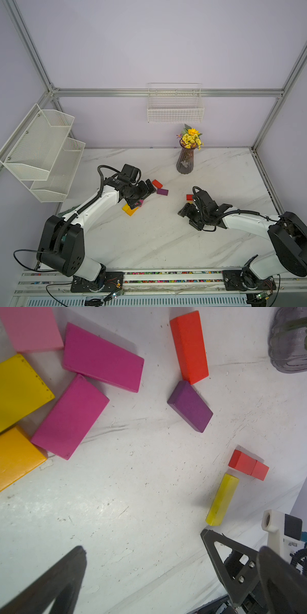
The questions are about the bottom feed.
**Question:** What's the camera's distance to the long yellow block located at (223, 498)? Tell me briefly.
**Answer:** About 11.7 inches.

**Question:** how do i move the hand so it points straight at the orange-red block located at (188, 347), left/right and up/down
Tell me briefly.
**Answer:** About 0.6 inches right and 4.1 inches up.

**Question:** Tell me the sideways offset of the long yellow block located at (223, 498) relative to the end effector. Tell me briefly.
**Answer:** Close to 3.4 inches right.

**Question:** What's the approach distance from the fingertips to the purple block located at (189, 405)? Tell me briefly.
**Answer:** 5.5 inches forward.

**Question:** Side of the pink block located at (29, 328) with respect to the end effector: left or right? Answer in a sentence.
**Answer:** The answer is left.

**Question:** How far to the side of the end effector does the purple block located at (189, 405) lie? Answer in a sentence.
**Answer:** My estimate is 0.7 inches right.

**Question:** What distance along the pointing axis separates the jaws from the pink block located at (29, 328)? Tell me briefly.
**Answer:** Around 2.7 inches to go.

